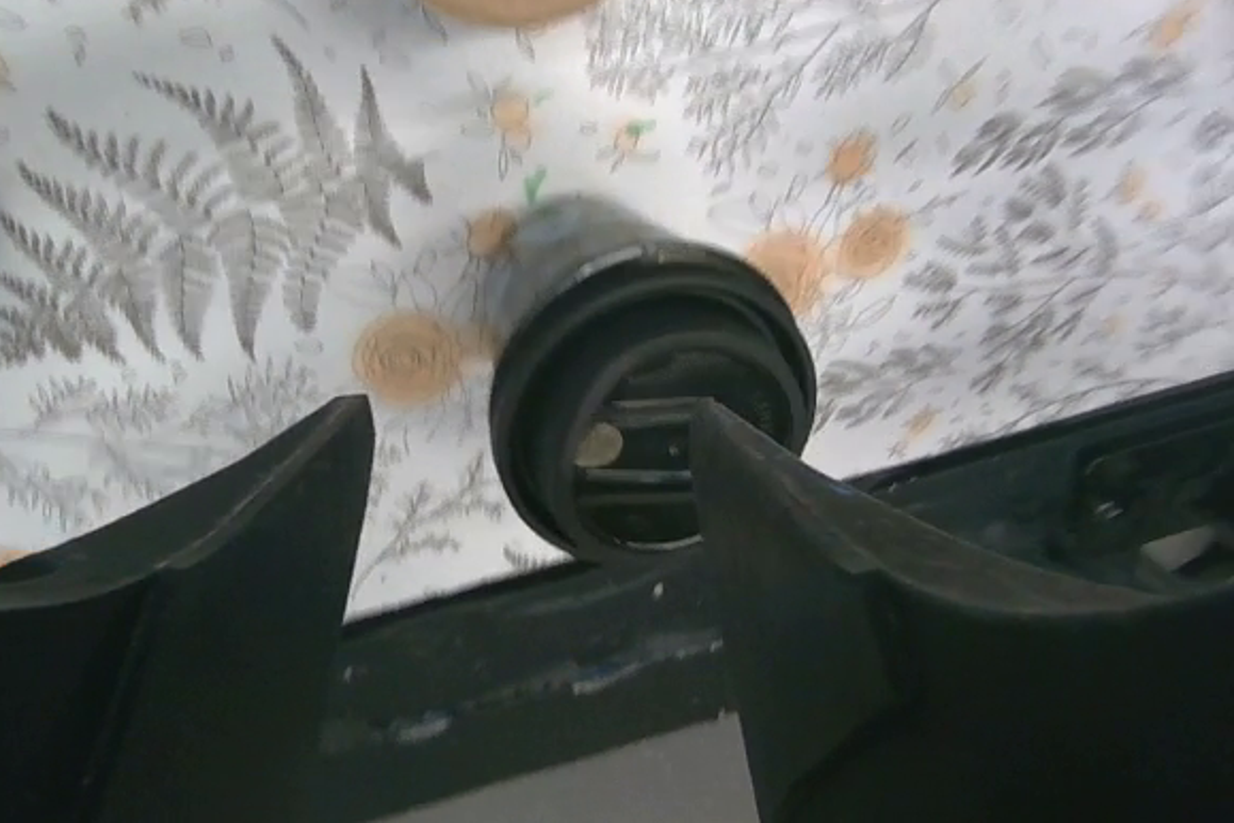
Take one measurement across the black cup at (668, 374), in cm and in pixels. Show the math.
True size ≈ 8.5 cm
Opposite edges: (492, 383), (812, 367)
Size in pixels = √((812 − 492)² + (383 − 367)²) = 320 px
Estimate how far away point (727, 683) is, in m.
0.424
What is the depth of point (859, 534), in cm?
8.6
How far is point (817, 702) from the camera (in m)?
0.086
